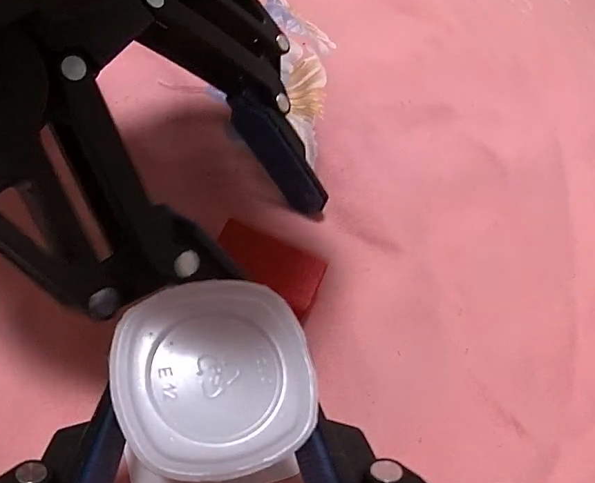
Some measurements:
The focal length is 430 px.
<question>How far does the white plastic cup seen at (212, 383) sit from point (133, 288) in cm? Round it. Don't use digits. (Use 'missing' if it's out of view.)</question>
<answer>Three centimetres.</answer>
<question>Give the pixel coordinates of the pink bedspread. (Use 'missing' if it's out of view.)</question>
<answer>(488, 287)</answer>
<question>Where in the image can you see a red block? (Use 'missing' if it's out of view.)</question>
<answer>(281, 266)</answer>
